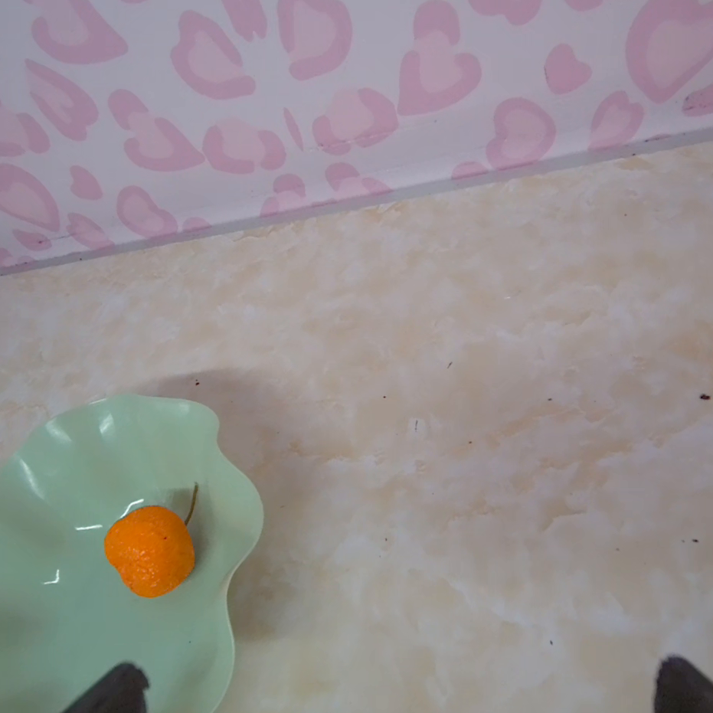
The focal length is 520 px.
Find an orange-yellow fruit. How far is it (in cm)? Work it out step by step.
Location: (147, 543)
Edges: (126, 514), (177, 585)
Span in the image = √((177 - 126)² + (585 - 514)²) = 87 px
Physical span ≈ 4.9 cm
Distance = focal length · physical span / span in the image = 520 · 4.9 / 87 = 29.3 cm
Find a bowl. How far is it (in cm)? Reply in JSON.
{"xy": [24, 616], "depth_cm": 32.6}
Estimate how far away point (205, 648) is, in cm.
28.6
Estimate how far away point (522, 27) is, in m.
0.377
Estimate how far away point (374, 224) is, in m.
0.449
